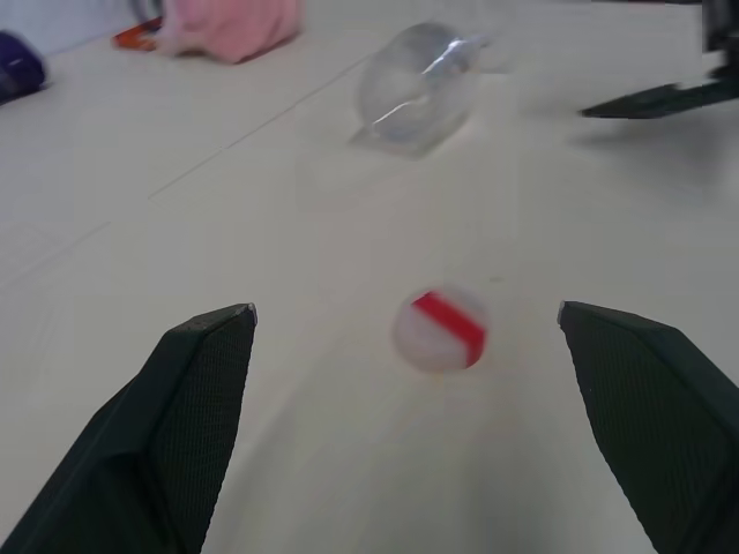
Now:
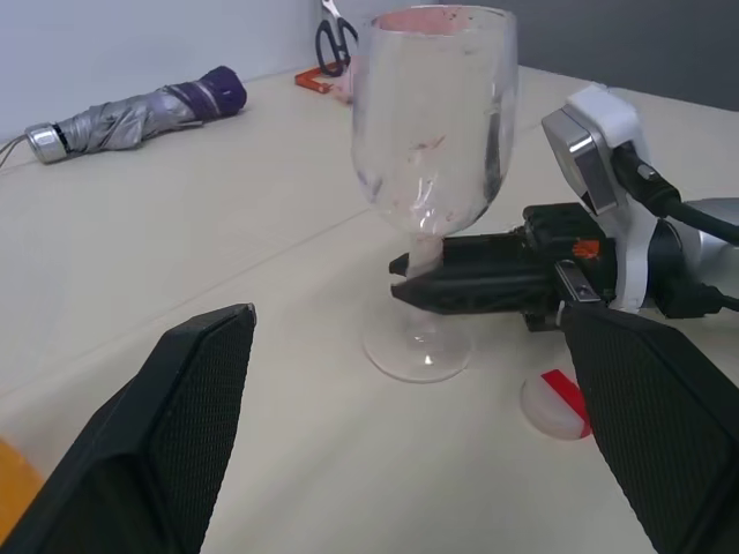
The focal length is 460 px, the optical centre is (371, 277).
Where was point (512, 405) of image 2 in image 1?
[393, 344]
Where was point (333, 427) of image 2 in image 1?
hidden
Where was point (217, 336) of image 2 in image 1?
on the gripper
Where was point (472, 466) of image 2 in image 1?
[353, 431]
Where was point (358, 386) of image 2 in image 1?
hidden
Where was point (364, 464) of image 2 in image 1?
hidden
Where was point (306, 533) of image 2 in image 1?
out of view
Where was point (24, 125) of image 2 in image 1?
out of view
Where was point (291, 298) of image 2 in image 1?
[110, 283]
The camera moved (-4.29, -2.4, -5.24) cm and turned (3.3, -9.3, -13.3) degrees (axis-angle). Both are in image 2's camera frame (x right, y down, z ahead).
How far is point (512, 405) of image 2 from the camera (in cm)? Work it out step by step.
In image 1: (393, 344)
Lens distortion: small
Without the rotation = (393, 344) rotated by (-3.3, 9.3, 13.3) degrees = (449, 385)
Disparity in x = 449 − 512 = -63 px
Pixels from centre = 449 − 371 = 78 px
Depth = (focal length × move right − pixels from centre × move ahead) / disparity = (460 × (-4.29) − 78 × (-5.24)) / (-63) = (-1973.4 − (-408.72)) / (-63) = -1564.68 / (-63) = 24.8 cm
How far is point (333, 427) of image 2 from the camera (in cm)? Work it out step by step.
In image 1: hidden, so can't triangulate
Depth ≈ 23.8 cm
